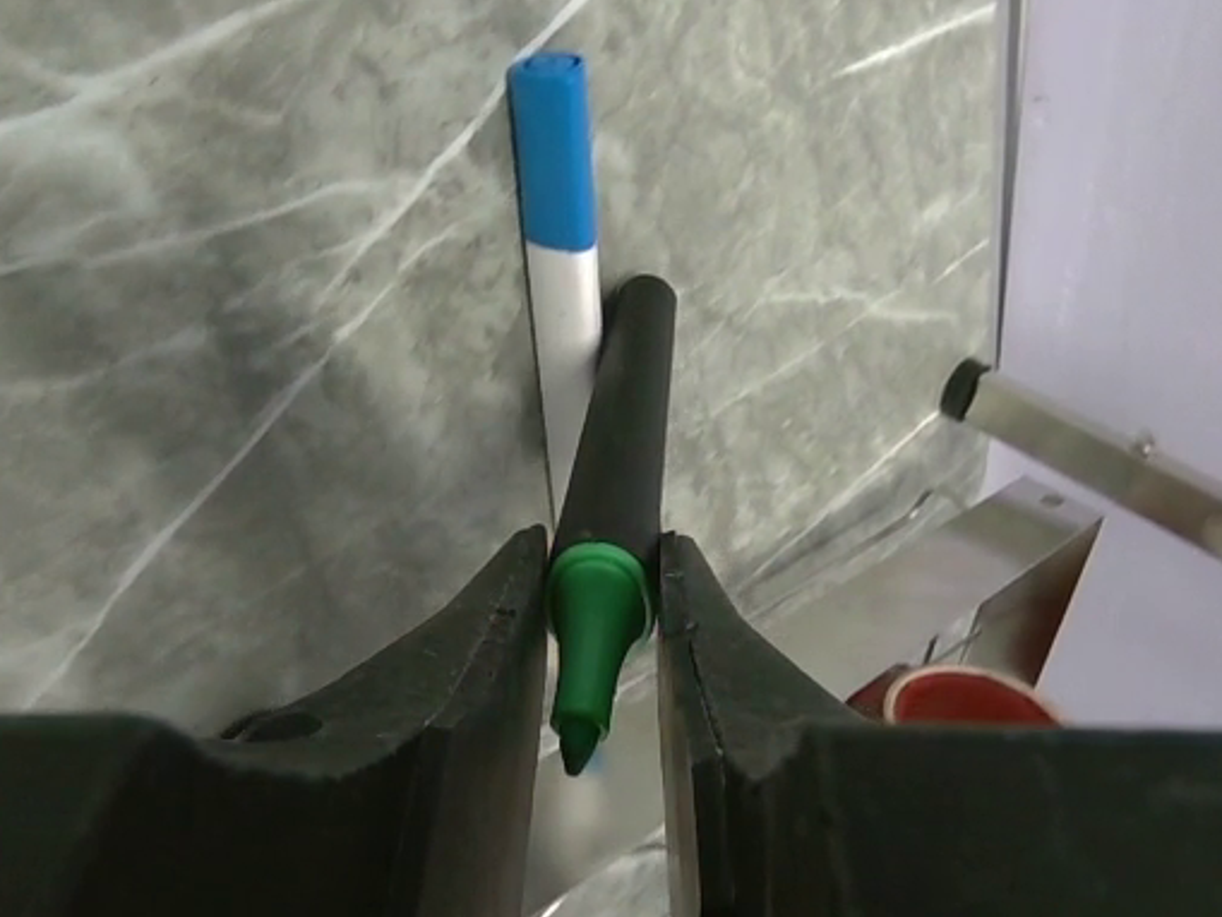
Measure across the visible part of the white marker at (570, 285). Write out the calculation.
Physical size ≈ 1.3 cm
Endpoints: (529, 289), (599, 283)
Size in pixels = sqrt((599 - 529)^2 + (289 - 283)^2) = 70 px
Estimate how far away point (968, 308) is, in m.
0.319
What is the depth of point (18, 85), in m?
0.104
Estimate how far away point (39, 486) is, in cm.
12.6
